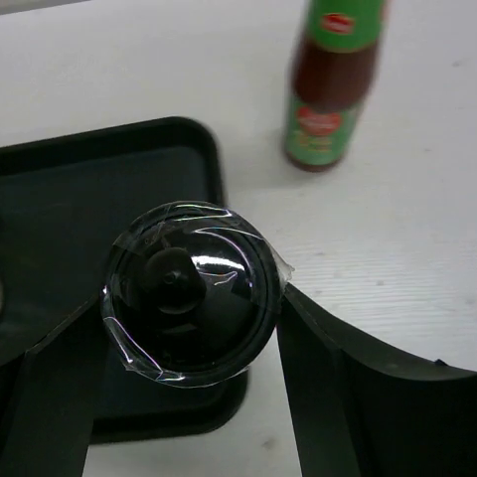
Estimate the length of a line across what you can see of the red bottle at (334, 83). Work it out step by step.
True span ≈ 4.4 cm
Opposite edges: (292, 76), (367, 89)
Apparent span = √((367 − 292)² + (89 − 76)²) = 76 px
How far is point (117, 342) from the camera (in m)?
0.123
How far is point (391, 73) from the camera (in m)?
0.337
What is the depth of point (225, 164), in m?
0.330
